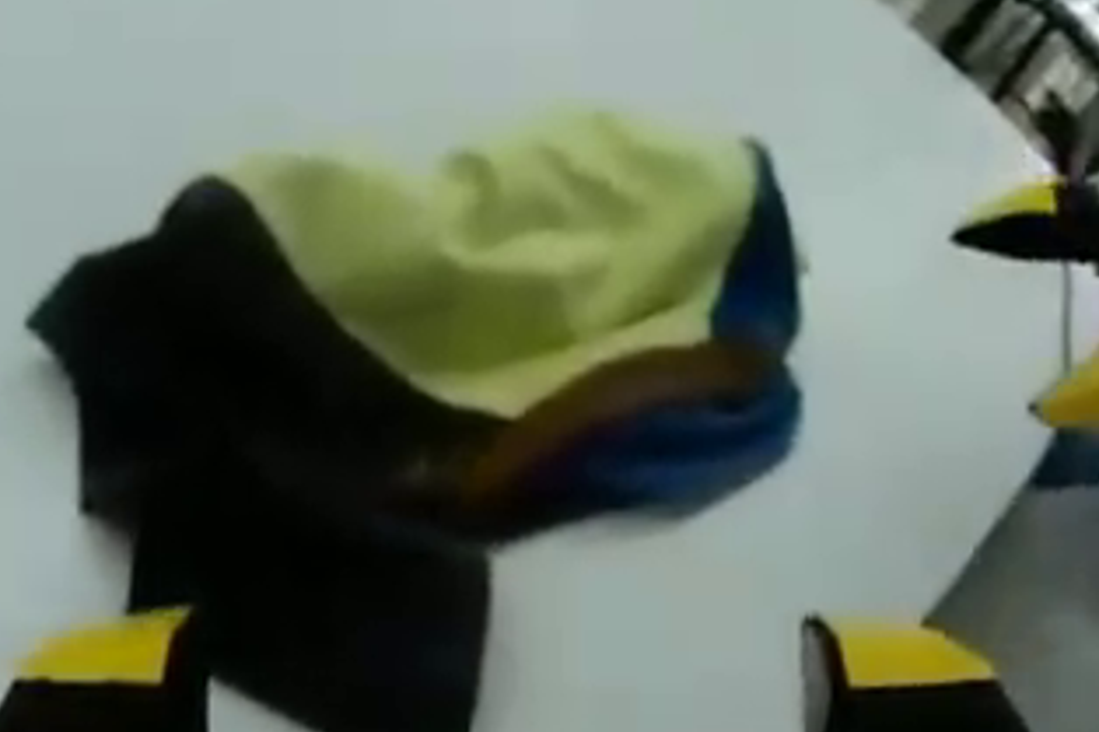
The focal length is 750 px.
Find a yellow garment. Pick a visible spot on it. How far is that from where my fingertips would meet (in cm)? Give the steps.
Where the fingertips would meet: pixel (483, 597), depth ≈ 12.4 cm
Yellow garment: pixel (558, 250), depth ≈ 25.1 cm
Forward = object depth - fingertip depth = 25.1 - 12.4 = 12.7 cm
Right of the fingertips ≈ 2.3 cm
Down from the fingertips ≈ -7.1 cm
Total distance = √(forward² + right² + down²) = √(12.7² + 2.3² + (-7.1)²) = 14.7 cm
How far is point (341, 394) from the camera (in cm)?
21.8
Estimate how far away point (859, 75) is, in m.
0.571
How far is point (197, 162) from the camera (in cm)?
29.7
